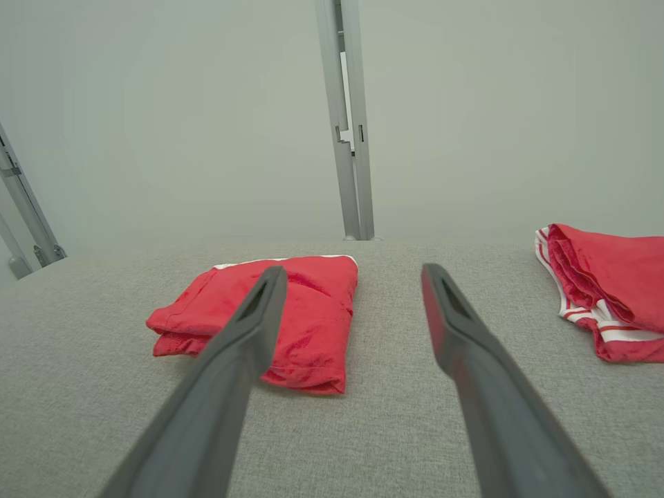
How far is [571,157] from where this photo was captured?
647 mm

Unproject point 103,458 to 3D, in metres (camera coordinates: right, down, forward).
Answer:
(-0.166, 0.152, 0.246)

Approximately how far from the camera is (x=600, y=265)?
1.022 ft

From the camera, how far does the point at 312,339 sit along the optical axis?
0.887 ft

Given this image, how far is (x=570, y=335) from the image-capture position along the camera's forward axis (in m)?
0.282

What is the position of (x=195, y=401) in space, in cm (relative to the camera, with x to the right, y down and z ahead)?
(-2.5, 2.8, 6.3)

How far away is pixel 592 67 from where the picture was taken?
1.887ft

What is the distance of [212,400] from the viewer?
64mm

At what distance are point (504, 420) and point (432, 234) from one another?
0.759m

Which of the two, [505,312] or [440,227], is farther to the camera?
[440,227]

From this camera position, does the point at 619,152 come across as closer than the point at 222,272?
No

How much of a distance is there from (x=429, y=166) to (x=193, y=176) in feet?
1.958

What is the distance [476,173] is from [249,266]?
548 millimetres

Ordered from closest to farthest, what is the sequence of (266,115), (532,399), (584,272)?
(532,399)
(584,272)
(266,115)

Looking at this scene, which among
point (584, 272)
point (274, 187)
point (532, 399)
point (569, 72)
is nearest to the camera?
point (532, 399)

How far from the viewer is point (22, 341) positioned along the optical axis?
38.8 centimetres

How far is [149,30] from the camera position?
757mm

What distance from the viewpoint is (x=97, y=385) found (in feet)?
1.009

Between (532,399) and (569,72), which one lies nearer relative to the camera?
(532,399)

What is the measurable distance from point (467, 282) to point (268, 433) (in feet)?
0.820

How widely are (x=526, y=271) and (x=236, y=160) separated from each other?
696mm

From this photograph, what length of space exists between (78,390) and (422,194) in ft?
2.201

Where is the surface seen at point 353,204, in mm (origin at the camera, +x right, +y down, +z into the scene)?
(54, -107, 818)
